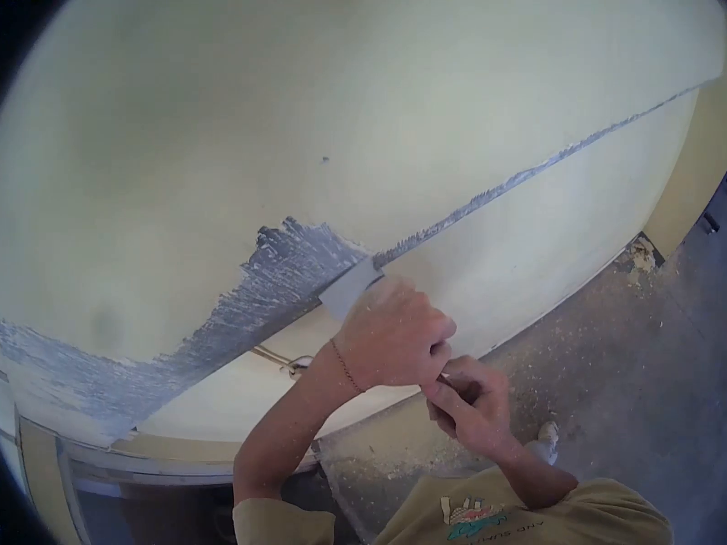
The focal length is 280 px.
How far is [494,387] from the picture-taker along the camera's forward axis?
0.228 meters

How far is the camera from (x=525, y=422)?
1066 mm

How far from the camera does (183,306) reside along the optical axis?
0.731 ft

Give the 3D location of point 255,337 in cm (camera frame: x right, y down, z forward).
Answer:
(-12.1, 7.1, 29.0)

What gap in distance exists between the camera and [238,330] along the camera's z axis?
10.60 inches

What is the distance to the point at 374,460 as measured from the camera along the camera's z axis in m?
1.308

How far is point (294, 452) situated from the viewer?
244mm

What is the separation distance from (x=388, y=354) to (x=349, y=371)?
3.5 centimetres

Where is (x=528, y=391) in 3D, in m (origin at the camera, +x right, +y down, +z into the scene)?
(0.799, 0.593, 1.108)

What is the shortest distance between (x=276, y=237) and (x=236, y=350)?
0.560ft

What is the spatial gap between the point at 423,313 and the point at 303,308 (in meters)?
0.129

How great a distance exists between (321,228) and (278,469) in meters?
0.259

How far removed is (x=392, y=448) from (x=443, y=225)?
142.5 centimetres

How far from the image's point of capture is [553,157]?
0.767 ft

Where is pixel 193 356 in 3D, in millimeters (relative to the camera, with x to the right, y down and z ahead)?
(-204, 97, 276)

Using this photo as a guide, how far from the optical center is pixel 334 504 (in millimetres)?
1275

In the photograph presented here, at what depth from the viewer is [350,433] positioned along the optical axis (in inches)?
54.78
